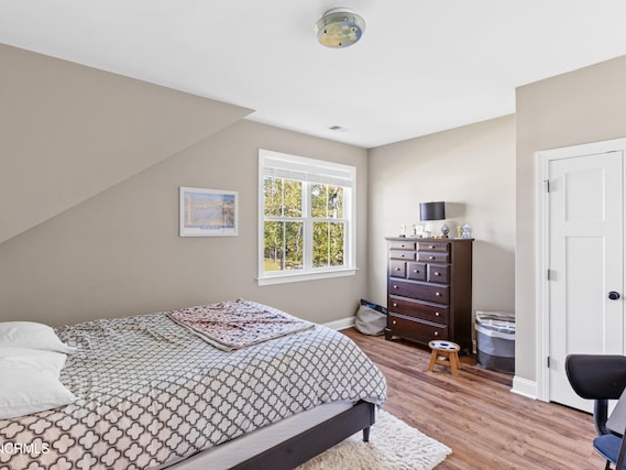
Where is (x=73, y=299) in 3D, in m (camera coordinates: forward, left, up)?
(2.74, 1.96, -0.53)

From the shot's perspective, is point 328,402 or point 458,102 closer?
point 328,402

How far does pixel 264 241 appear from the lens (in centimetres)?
403

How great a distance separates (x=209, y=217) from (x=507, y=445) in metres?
3.04

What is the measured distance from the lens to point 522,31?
2.14 m

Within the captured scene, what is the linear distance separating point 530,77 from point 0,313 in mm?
4438

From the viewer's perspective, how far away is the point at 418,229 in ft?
14.6

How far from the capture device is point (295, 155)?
13.9ft

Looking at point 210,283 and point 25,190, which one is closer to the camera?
point 25,190

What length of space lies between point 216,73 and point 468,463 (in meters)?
3.14

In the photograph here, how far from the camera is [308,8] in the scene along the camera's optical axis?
190cm

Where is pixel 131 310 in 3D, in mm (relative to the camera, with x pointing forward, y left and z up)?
(3030, 1629, -680)

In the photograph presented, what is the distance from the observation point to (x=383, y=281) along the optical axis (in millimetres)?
4917

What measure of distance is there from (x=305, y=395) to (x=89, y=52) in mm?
2627

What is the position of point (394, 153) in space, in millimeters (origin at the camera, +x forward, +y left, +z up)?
(4764, -1112, 1118)

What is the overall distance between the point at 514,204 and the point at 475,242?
22.4 inches

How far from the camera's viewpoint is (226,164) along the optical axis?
3.64 metres

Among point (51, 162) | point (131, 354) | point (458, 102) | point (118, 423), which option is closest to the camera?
point (118, 423)

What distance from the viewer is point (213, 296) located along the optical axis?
3.56 meters

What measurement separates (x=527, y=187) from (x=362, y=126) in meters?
1.84

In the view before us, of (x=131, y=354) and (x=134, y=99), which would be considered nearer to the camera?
(x=131, y=354)

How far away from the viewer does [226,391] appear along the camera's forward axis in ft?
5.47

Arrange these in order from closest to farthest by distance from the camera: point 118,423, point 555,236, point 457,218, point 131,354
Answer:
point 118,423 → point 131,354 → point 555,236 → point 457,218
